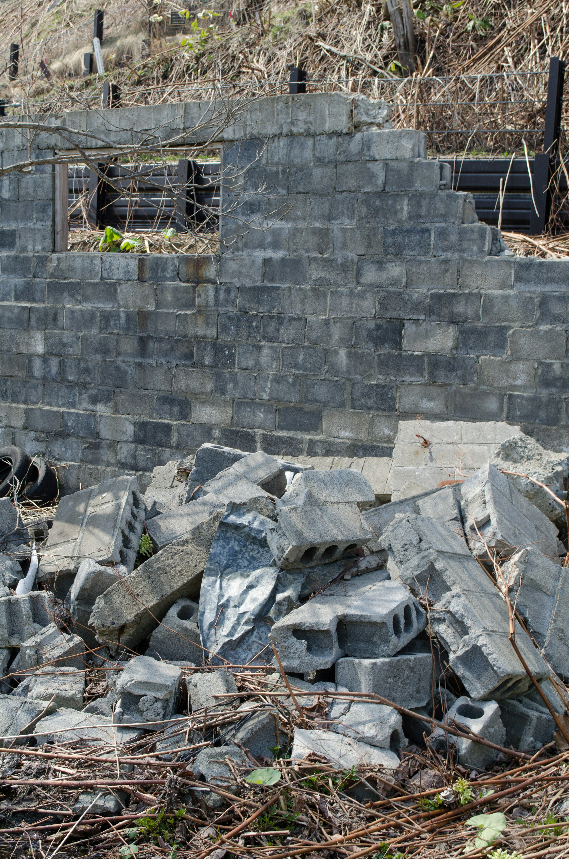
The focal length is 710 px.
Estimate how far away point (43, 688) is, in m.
3.824
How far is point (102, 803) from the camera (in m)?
3.037
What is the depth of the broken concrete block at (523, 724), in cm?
332.0
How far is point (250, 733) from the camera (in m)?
3.264
